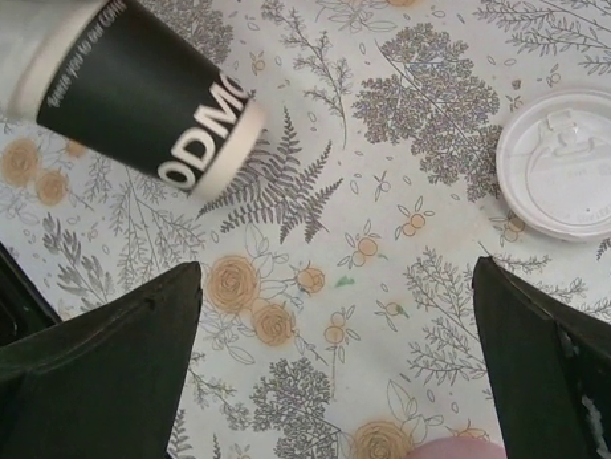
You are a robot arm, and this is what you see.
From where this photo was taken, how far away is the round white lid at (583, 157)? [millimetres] 308 mm.
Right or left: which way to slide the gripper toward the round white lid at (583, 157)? Right.
